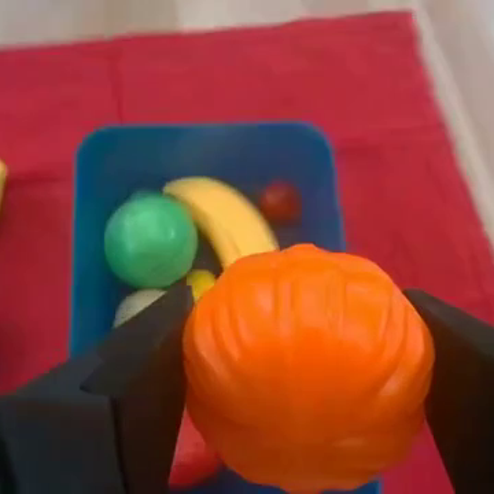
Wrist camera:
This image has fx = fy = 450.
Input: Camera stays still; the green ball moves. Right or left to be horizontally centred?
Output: right
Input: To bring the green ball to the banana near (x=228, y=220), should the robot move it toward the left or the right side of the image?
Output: right
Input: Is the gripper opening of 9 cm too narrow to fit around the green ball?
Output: no
